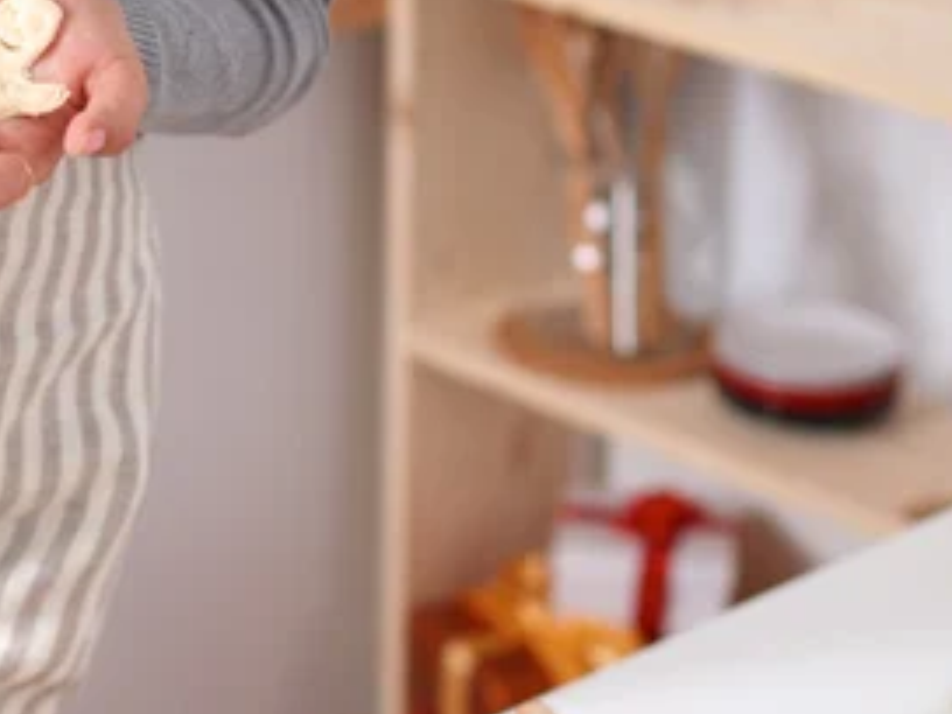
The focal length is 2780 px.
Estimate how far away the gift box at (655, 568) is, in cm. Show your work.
Endpoints: (554, 563), (739, 563)
Actual size ≈ 15.8 cm
Size in pixels = 739 − 554 = 185 px
Depth = focal length × actual size / size in pixels = 2780 × 15.8 / 185 = 237.4 cm
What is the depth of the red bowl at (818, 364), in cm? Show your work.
Endpoints: (710, 360), (905, 368)
Actual size ≈ 15.6 cm
Size in pixels = √((905 − 710)² + (368 − 360)²) = 195 px
Depth = focal length × actual size / size in pixels = 2780 × 15.6 / 195 = 222.4 cm
